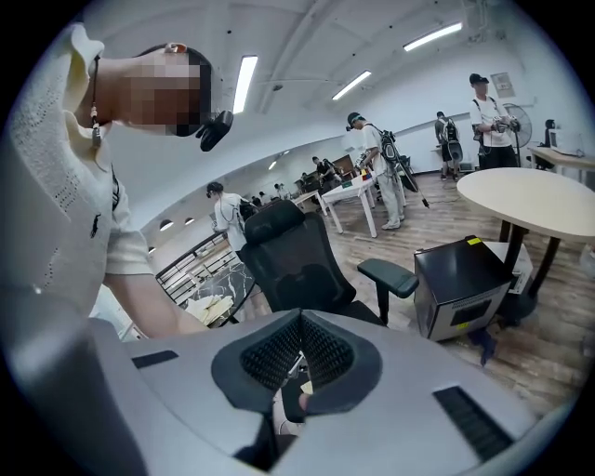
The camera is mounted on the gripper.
Is pixel 307,218 more than 110 centimetres from where the picture was taken? Return a boolean.
False
When you look at this picture and think about how far things are from the camera, which would you say is nearer, pixel 212,295 or pixel 320,255? Answer in a sentence.
Of the two, pixel 212,295 and pixel 320,255, the one nearest the camera is pixel 320,255.
Estimate the real-world distance between pixel 320,255 and pixel 204,303. Answer in a sentence.
Pixel 320,255 and pixel 204,303 sit about 82.7 centimetres from each other.
Pixel 355,181 or pixel 204,303: which one is farther away from the camera? Answer in a sentence.
As for pixel 355,181 and pixel 204,303, the farther away is pixel 355,181.
From the viewpoint of this shot, is pixel 317,300 under 200 centimetres away? Return a boolean.
True
